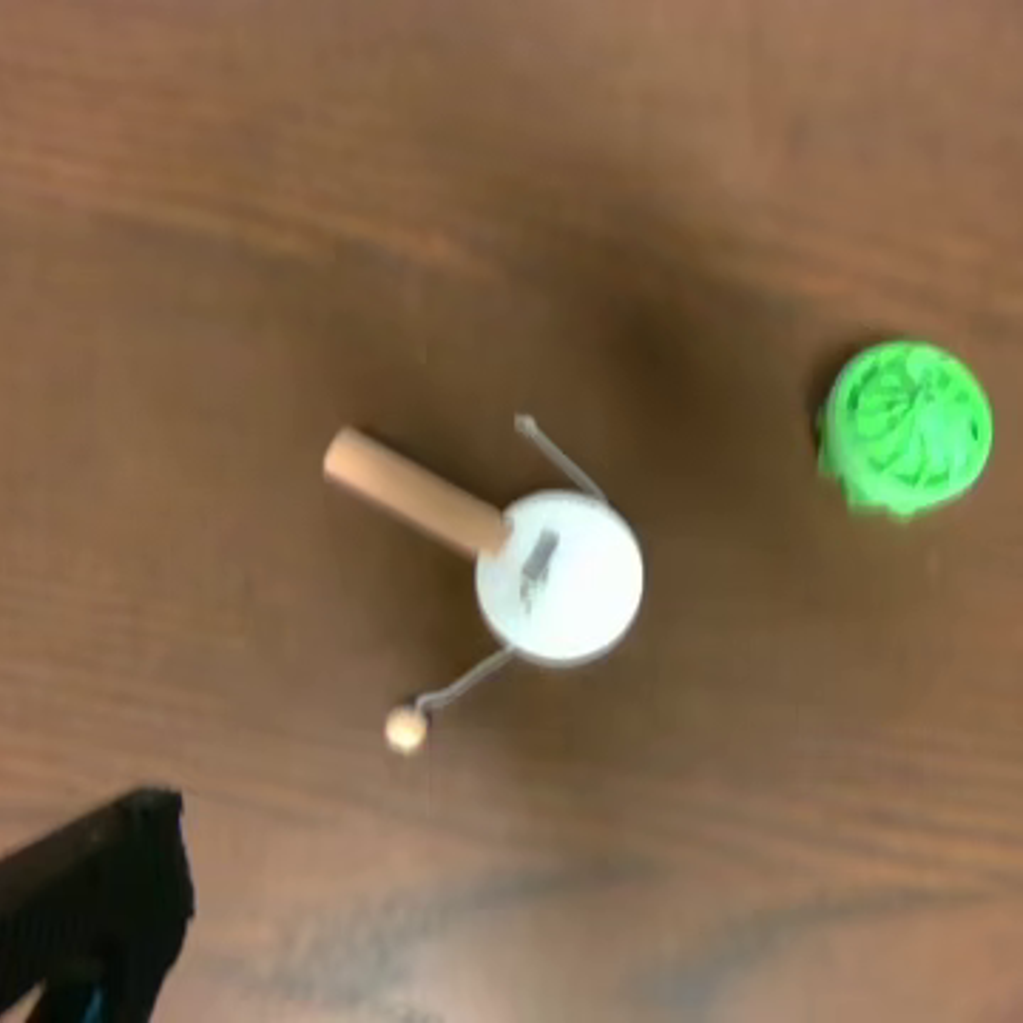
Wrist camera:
Check whether the width of the green spoked wheel toy located at [907, 416] is under 3 cm.
no
Along the viewing direction, how far away is the small white drum toy located at [555, 549] (cm)? Tell me briefly.
The small white drum toy located at [555, 549] sits about 27.8 cm away.
How far does the green spoked wheel toy located at [907, 416] sit from the small white drum toy located at [555, 549] (cm)? Tell me briefly.
Around 11.4 cm.
